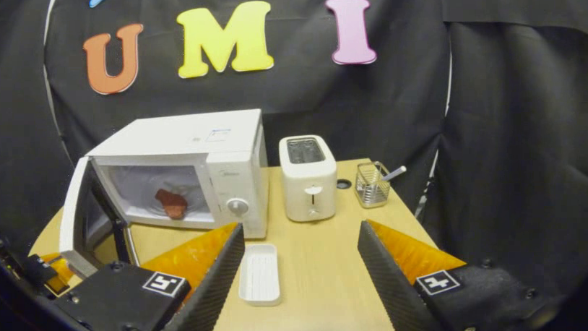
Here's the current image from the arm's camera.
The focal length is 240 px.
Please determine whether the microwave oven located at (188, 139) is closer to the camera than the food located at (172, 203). yes
